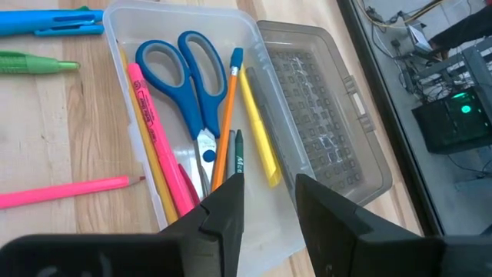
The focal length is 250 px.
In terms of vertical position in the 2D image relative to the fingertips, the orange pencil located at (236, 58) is further up.
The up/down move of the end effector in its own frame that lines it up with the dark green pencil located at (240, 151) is 1.2 inches down.
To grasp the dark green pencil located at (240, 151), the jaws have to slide left.
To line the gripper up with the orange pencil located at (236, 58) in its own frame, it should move 0.8 inches to the left and 1.8 inches up.
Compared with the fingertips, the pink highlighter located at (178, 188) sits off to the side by 2.4 inches to the left.
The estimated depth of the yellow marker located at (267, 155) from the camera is 9.1 inches.
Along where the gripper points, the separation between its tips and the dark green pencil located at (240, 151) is 4.3 inches.
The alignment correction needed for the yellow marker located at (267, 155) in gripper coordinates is 0.3 inches to the right and 1.5 inches down.
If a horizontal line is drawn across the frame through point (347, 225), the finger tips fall above it.
